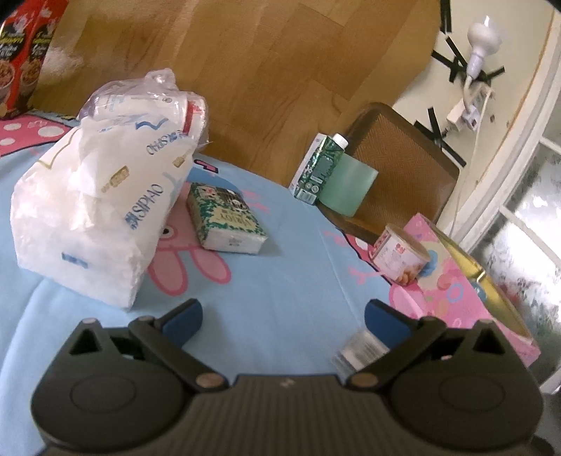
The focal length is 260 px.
Tell me how far into the scene point (x=199, y=215) sits, measured from the camera. -> about 203 millimeters
camera to point (x=290, y=19) distance pls -> about 312 millimeters
How far does the camera sit from point (x=279, y=208)? -> about 342 millimeters
